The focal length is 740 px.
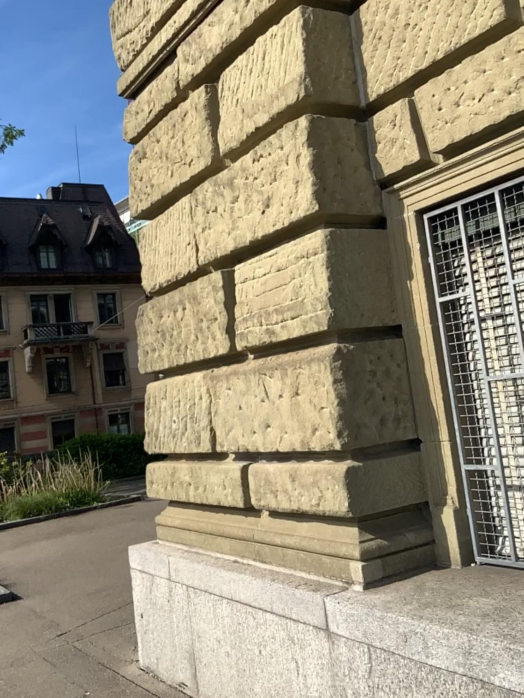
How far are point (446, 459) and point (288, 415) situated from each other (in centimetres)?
72

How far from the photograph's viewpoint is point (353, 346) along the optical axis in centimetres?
318

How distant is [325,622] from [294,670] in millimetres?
363

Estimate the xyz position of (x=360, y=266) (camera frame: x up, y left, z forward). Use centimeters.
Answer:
(36, -43, 325)

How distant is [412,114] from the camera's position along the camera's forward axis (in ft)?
10.2

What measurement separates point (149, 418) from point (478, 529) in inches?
86.1

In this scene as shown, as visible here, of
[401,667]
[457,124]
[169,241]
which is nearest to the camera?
[401,667]

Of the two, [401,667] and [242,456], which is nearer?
[401,667]

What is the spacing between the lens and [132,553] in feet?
14.8

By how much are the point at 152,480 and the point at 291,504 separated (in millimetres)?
1495

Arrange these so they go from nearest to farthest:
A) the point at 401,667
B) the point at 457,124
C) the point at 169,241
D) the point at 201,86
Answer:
the point at 401,667 < the point at 457,124 < the point at 201,86 < the point at 169,241

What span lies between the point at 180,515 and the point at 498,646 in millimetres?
2407

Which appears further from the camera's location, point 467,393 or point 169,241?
point 169,241

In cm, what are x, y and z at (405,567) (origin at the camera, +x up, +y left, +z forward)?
(-92, -60, 315)

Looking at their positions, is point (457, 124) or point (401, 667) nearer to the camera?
point (401, 667)

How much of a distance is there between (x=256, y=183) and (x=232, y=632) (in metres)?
2.18

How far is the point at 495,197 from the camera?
292cm

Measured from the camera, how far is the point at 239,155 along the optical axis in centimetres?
363

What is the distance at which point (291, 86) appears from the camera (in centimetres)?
335

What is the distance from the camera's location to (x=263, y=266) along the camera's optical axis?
353 centimetres

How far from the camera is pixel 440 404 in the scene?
10.7 ft

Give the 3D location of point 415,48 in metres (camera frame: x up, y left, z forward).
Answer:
(1.25, -0.64, 3.04)

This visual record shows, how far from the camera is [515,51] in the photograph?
104 inches
